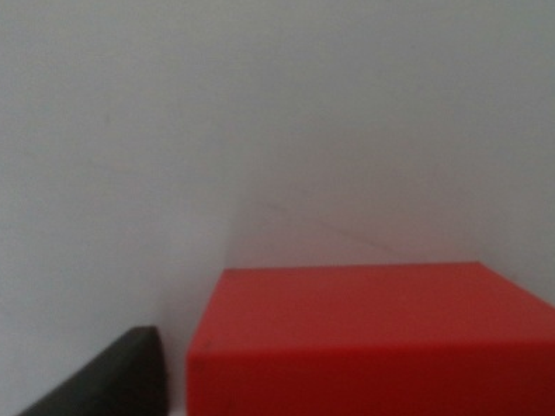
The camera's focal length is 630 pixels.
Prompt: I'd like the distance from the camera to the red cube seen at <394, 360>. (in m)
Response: Close to 0.082 m.

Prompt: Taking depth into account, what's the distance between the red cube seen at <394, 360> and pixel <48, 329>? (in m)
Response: Somewhere around 0.074 m.

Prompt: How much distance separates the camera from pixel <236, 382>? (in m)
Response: Approximately 0.082 m.

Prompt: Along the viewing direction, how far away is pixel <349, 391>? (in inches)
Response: Roughly 3.2 in from the viewpoint.

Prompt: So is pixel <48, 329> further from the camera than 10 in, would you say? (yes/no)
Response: No.

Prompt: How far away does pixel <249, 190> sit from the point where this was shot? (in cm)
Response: I'd estimate 12.4 cm.

